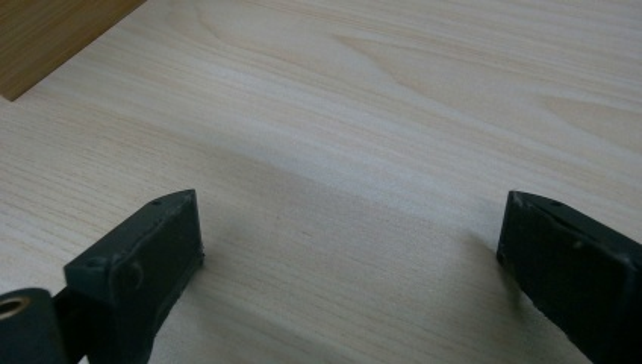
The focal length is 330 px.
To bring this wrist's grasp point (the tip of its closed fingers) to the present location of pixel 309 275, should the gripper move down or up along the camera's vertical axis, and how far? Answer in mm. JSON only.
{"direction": "down", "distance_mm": 22}

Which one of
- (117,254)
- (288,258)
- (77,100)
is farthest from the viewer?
(77,100)

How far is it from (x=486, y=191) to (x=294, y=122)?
0.073 m

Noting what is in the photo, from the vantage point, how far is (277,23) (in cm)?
15.2

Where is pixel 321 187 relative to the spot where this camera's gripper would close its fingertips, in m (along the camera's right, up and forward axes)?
(-0.008, 0.005, 0.001)

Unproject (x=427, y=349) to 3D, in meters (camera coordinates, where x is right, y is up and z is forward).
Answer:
(0.030, -0.047, 0.091)

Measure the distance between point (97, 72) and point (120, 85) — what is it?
0.014 metres

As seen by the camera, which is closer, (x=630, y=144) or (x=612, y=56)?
(x=630, y=144)

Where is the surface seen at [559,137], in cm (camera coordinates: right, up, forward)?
(9.0, 1.7, 12.3)

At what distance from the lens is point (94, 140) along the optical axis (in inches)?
4.85

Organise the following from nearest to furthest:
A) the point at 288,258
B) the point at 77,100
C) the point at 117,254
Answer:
the point at 117,254, the point at 288,258, the point at 77,100

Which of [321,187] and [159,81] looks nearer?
[321,187]

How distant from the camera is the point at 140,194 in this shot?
0.370ft

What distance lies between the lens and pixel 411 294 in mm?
97

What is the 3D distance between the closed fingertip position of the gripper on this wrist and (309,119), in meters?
0.036

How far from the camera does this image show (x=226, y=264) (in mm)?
102

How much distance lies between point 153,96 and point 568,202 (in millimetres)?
159

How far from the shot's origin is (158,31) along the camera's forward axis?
15.1cm

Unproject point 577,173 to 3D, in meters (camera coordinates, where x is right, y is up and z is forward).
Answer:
(0.091, 0.003, 0.116)

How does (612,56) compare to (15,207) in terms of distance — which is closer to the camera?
(15,207)

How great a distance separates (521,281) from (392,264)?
34 mm

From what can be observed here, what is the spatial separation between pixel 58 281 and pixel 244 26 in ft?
0.404

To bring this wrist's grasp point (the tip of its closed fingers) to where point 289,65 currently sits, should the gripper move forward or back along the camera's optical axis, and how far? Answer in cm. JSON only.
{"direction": "forward", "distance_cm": 2.8}

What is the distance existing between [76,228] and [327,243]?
0.083 m

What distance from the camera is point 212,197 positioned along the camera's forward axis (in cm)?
11.2

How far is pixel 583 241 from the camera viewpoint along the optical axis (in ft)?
0.203

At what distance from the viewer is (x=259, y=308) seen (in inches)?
3.77
